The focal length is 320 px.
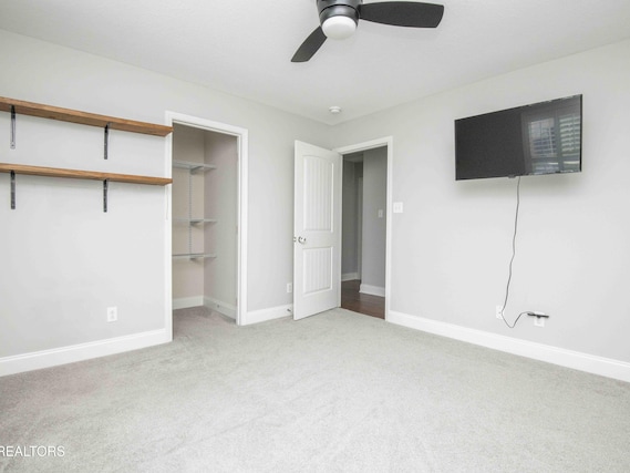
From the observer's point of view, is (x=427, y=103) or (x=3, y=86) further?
(x=427, y=103)

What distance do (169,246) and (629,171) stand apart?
3745 mm

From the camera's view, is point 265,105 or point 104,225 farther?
point 265,105

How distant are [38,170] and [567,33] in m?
3.80

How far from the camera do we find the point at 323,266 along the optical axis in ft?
13.4

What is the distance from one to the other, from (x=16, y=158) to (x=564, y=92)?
13.7 feet

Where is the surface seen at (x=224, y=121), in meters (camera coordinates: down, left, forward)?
(-1.21, 0.95, 3.38)

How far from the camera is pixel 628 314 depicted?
2.29 meters

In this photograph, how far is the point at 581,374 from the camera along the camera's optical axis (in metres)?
2.37

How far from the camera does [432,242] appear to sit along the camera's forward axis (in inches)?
132

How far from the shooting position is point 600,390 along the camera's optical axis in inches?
84.5

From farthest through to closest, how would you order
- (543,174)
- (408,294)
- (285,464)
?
1. (408,294)
2. (543,174)
3. (285,464)

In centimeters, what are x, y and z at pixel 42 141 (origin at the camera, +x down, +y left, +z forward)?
(-72, 205, 244)

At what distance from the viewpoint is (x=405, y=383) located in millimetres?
2227

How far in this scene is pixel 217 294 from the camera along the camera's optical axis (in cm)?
423

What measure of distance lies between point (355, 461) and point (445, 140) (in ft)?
9.45

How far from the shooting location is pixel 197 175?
4.44 meters

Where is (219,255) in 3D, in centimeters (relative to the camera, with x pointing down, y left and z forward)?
(24, 123, 416)

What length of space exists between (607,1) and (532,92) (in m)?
0.83

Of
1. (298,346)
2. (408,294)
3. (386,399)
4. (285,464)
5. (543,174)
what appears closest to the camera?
(285,464)

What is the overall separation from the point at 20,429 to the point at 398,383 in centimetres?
219

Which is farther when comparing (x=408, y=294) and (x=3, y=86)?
(x=408, y=294)

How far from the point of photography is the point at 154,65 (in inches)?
110
